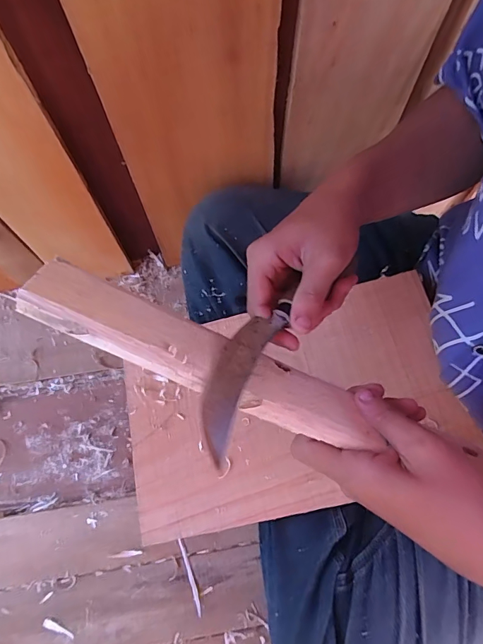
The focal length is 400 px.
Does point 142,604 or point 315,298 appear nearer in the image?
point 315,298

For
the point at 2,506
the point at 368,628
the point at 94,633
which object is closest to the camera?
the point at 368,628

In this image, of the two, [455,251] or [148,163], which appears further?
[148,163]

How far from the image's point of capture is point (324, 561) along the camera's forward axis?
0.344 m

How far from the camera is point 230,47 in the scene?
1.120 ft

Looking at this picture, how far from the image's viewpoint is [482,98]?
1.126 feet

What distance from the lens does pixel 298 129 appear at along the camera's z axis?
44.1 cm

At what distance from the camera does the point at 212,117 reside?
0.399 metres

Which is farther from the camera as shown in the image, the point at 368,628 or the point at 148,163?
the point at 148,163

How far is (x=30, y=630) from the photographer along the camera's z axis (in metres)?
0.508

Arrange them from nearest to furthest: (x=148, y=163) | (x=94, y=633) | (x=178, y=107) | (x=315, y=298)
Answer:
(x=315, y=298), (x=178, y=107), (x=148, y=163), (x=94, y=633)

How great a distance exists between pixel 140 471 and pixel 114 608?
0.248 metres

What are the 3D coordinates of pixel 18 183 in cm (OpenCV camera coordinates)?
(-23.8, -14.8, 43.3)

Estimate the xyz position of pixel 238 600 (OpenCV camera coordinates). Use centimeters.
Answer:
(-0.4, 35.7, 51.9)

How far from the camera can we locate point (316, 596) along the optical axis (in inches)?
13.07

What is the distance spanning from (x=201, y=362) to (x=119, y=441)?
39.5 cm

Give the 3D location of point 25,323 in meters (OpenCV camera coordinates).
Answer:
(-0.332, 0.002, 0.623)

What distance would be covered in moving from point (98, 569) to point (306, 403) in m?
0.443

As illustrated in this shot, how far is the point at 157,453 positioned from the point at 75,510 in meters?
0.234

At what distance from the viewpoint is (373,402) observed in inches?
10.95

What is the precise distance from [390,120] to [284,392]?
0.361 m

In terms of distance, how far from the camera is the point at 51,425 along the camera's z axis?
0.593 meters

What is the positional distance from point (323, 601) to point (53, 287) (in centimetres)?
31.7
